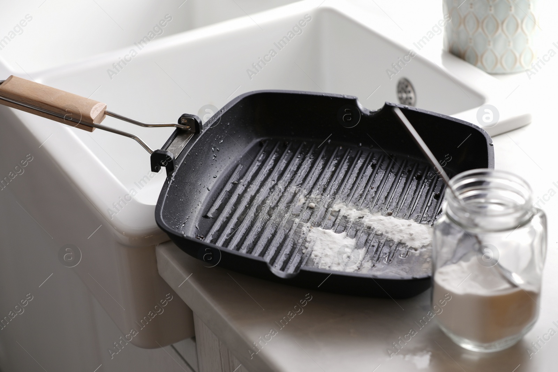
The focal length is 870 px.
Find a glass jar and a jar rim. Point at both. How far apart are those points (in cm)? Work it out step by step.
Glass jar: at (487, 261), depth ≈ 60.6 cm
Jar rim: at (489, 176), depth ≈ 62.8 cm
Gap in the image plane ≈ 6.0 cm
Depth gap = 62.8 − 60.6 = 2.2 cm
Distance = √(gap in the image plane² + depth gap²) = √(6.0² + 2.2²) = 6.4 cm
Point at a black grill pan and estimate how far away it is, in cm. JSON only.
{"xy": [326, 163], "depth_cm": 87.4}
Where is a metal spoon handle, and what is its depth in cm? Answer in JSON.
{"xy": [424, 149], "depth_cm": 65.7}
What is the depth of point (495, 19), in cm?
101.7
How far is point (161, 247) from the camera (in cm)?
77.6
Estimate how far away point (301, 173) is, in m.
0.86
